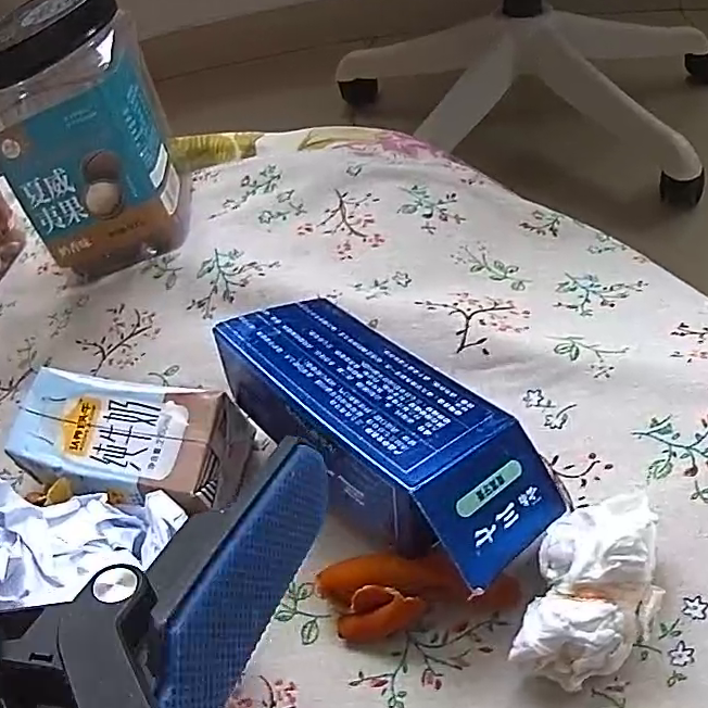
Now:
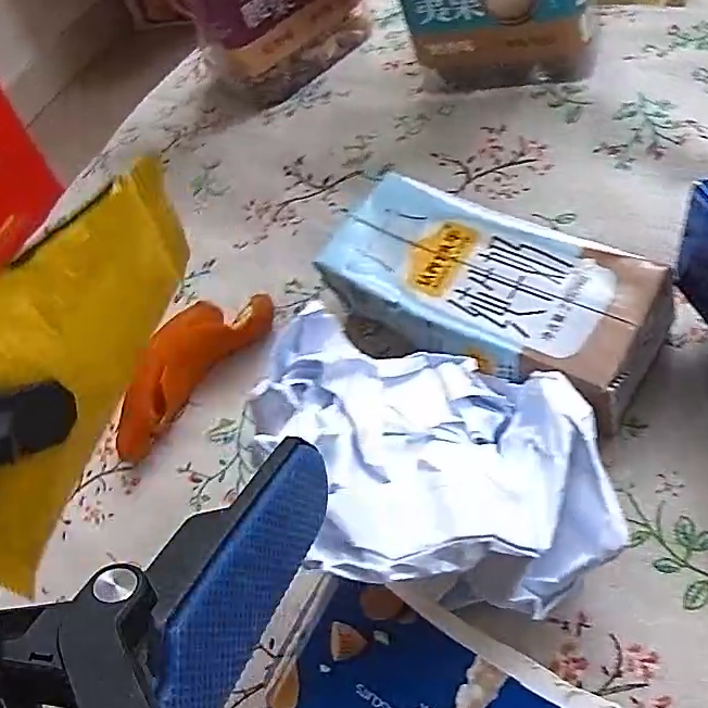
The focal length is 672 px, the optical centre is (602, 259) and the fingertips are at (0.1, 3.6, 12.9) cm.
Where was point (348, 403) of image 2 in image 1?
[26, 538]
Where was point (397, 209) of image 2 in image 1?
[48, 395]
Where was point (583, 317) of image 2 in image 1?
[171, 446]
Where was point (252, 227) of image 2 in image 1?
out of view
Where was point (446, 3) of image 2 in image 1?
[60, 213]
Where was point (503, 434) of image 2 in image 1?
[141, 543]
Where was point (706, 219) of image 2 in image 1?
[226, 352]
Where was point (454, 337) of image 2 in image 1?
[98, 482]
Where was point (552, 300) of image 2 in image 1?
[151, 438]
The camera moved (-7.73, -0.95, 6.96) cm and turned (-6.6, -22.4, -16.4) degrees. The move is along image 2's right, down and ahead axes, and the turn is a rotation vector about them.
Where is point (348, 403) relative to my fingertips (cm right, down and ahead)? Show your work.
Same point in image 1: (26, 538)
Lens distortion: too large to triangulate
Depth by eye ~ 13.9 cm
Right of the camera ~ -5.6 cm
Down from the camera ~ 3.2 cm
Offset = (right, down, depth) - fingertips = (-5.6, 3.2, 13.9) - (0.1, 3.6, 12.9) = (-5.7, -0.4, 1.0) cm
Is that point where the fingertips would close? no
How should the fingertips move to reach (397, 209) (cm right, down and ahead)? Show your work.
Same point in image 1: (48, 395)
Lens distortion: too large to triangulate
Depth by eye ~ 23.7 cm
Right of the camera ~ -7.5 cm
Down from the camera ~ -1.8 cm
Offset = (right, down, depth) - fingertips = (-7.5, -1.8, 23.7) - (0.1, 3.6, 12.9) = (-7.6, -5.4, 10.8) cm
Is that point where the fingertips would close? no
